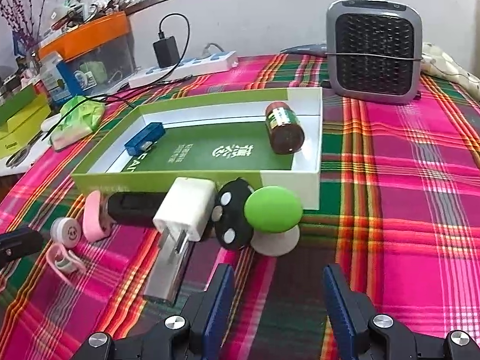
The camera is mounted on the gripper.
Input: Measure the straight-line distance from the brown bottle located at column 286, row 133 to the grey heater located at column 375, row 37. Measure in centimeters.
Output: ~16.8 centimeters
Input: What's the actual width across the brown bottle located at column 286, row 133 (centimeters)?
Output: ~2.8 centimeters
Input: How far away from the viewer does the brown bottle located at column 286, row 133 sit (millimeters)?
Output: ~221 millimeters
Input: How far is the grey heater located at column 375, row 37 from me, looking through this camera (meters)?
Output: ~0.245 meters
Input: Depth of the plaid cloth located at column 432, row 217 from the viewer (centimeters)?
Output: ~17.1 centimeters
